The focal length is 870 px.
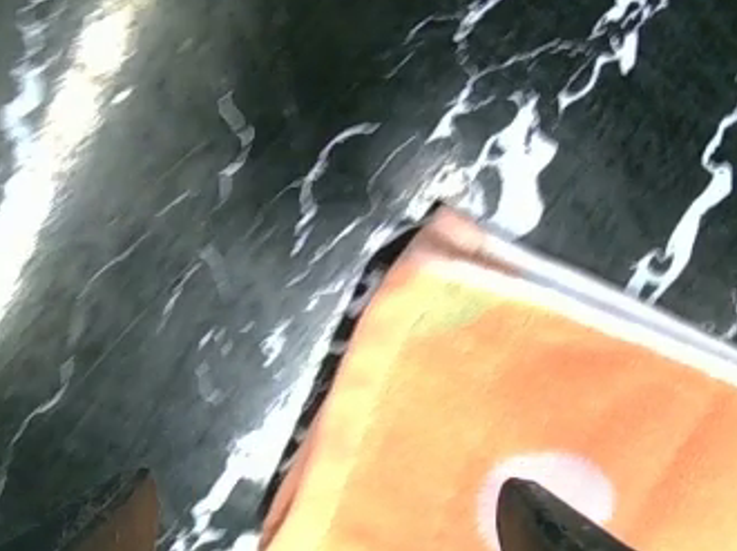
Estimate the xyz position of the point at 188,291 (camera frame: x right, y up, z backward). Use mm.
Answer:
(-51, -5, -247)

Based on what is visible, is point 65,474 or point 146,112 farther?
point 65,474

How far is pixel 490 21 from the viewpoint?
232 millimetres

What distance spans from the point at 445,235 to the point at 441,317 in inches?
0.91

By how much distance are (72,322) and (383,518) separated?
11.0 cm

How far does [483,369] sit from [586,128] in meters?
0.072

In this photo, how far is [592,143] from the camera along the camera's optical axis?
9.62 inches

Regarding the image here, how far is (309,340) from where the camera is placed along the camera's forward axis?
0.837ft

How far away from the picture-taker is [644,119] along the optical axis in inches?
9.58

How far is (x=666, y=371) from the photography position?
0.851ft

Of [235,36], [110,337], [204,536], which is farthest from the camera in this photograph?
[204,536]

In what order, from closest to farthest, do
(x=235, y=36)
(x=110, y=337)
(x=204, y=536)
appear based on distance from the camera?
(x=235, y=36), (x=110, y=337), (x=204, y=536)

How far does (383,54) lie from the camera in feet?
0.762

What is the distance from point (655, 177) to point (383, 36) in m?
0.085

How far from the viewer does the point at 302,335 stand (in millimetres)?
254

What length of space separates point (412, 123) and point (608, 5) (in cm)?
5.8

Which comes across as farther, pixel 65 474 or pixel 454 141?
pixel 65 474

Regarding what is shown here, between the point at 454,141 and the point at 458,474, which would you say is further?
the point at 458,474

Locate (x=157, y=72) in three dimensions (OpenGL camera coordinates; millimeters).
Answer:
(-54, 51, -228)

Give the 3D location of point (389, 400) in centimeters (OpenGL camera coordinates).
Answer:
(0.6, -3.7, -25.6)

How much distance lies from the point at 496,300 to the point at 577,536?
0.456 feet

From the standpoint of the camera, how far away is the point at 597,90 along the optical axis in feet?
0.787

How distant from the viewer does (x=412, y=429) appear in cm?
25.9
